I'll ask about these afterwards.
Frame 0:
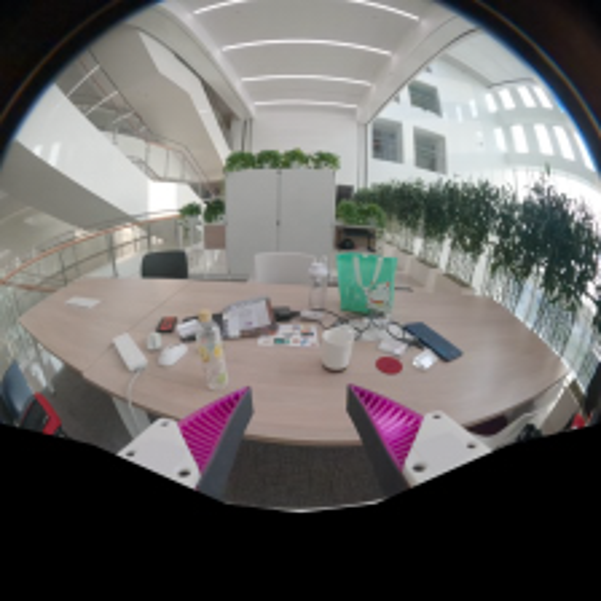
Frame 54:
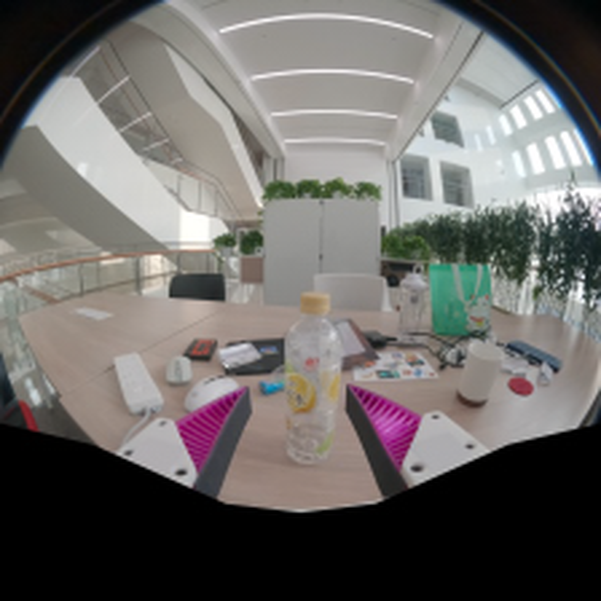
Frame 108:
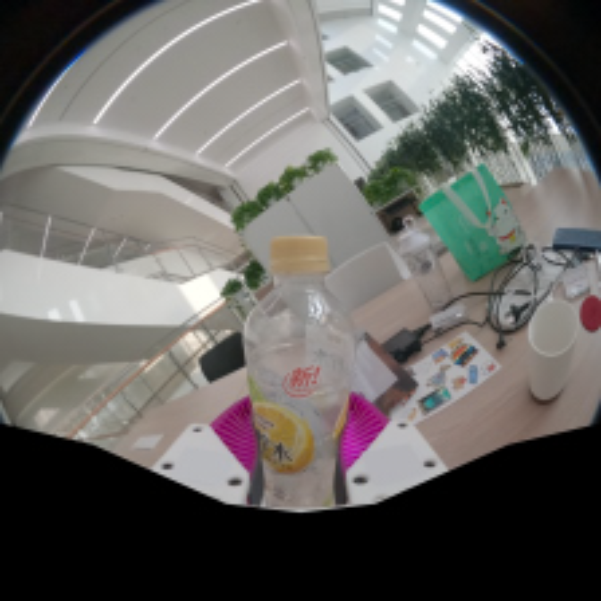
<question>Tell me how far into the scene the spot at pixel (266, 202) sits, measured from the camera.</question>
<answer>118.0 in</answer>
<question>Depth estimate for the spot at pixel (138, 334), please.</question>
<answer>126.2 in</answer>
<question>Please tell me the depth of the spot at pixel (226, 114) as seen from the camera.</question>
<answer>193.7 in</answer>
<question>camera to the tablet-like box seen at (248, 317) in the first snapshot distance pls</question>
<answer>36.5 in</answer>
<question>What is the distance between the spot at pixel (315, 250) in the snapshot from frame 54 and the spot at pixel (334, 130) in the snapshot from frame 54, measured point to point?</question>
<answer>253.6 in</answer>
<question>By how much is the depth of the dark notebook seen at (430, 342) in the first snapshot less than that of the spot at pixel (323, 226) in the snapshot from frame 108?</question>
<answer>80.3 in</answer>
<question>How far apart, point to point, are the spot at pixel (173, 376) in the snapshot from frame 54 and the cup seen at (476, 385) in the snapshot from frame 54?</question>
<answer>23.9 in</answer>
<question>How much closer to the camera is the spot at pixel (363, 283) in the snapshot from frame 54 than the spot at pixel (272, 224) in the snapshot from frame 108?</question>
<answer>69.3 in</answer>
